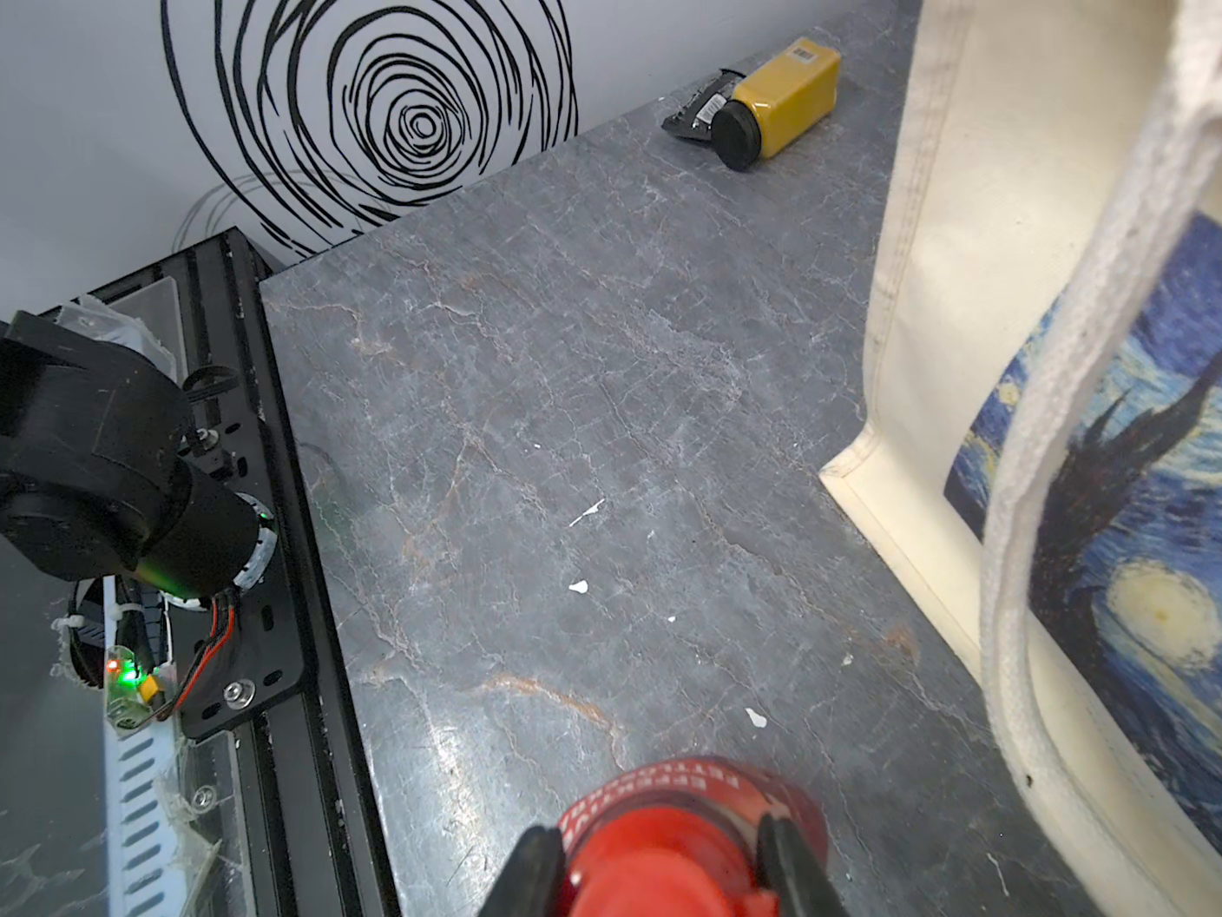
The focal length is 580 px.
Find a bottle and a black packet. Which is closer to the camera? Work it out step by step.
Bottle: pixel (786, 95), depth ~ 43.8 cm
Black packet: pixel (687, 124), depth ~ 48.3 cm
Comparison: 43.8 < 48.3
Closer: bottle
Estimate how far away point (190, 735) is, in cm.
31.2
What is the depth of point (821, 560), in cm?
32.2
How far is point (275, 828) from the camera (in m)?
0.298
